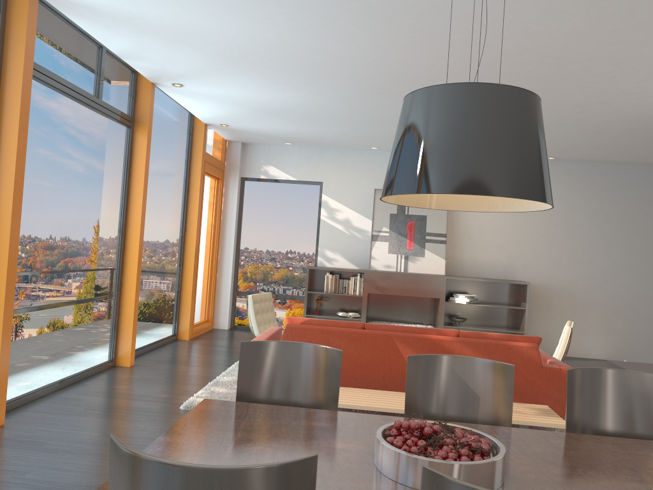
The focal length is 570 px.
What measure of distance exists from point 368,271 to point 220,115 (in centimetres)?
318

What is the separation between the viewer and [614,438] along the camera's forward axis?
237 cm

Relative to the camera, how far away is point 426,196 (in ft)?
7.11

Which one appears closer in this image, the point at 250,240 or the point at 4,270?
the point at 4,270

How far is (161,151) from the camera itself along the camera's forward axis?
7183mm

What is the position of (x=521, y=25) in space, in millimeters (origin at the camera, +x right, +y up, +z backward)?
(1417, 1557, -4113)

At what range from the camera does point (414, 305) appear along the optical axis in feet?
28.4

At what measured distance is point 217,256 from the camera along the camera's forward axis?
935cm

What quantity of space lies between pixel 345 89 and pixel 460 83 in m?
4.45

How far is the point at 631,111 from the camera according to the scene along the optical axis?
612 cm

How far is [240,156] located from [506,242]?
4.62 m

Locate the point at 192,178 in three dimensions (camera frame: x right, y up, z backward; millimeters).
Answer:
(-1947, 886, -8203)

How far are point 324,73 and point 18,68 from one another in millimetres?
2666

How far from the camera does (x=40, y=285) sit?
4.76m

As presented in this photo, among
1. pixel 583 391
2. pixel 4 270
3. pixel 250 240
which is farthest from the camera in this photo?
pixel 250 240

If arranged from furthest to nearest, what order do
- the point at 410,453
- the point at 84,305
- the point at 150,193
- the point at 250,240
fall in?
the point at 250,240, the point at 150,193, the point at 84,305, the point at 410,453

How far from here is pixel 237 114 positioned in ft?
24.7

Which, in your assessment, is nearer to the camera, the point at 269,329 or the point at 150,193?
the point at 269,329

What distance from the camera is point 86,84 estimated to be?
527 cm

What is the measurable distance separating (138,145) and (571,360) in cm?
701

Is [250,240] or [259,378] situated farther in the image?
[250,240]

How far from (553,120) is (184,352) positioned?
17.6 feet

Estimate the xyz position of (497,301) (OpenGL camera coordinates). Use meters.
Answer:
(2.74, -0.98, -9.04)
